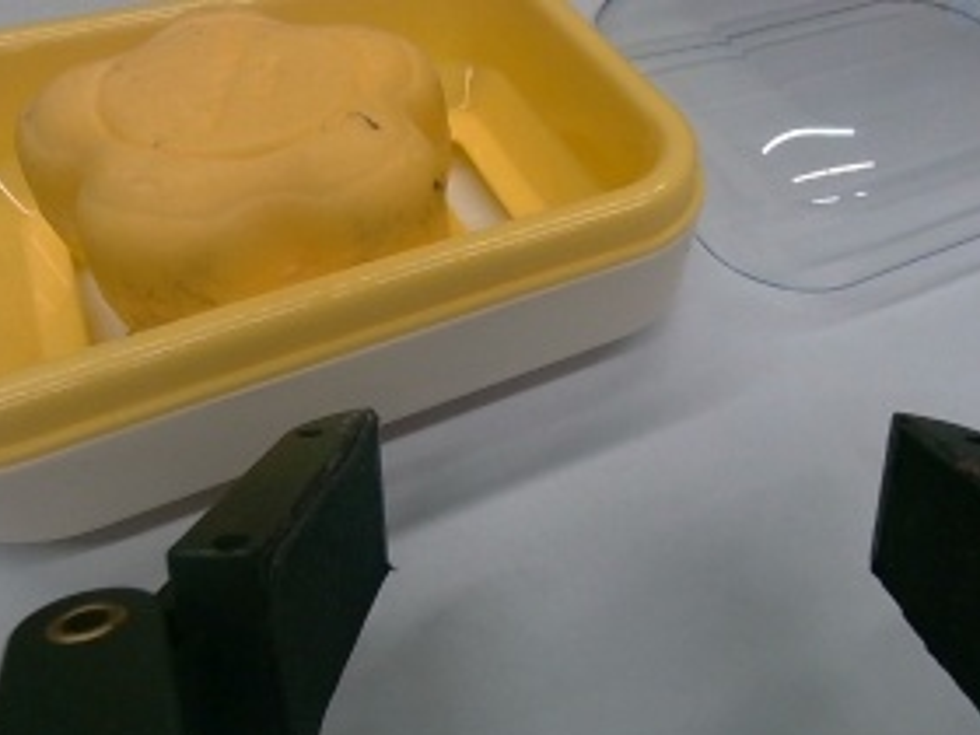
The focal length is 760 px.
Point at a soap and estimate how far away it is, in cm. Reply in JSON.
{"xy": [232, 152], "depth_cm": 10.3}
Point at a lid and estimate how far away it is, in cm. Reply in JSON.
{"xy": [908, 120], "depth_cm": 19.5}
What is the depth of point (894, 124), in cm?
19.4
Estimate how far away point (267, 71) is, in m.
0.114
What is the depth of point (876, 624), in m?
0.115
